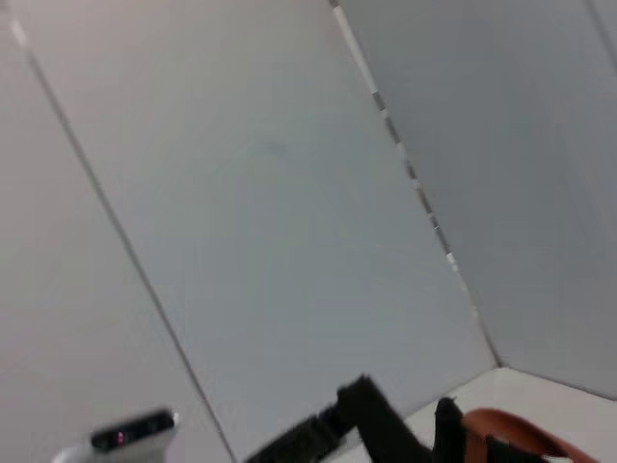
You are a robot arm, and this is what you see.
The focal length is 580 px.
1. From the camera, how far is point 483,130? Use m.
0.651
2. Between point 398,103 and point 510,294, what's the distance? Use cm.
29.2
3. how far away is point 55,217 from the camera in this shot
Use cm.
71.8
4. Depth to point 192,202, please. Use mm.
759
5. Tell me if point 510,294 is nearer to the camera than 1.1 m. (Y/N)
Y
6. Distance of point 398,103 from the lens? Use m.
0.795
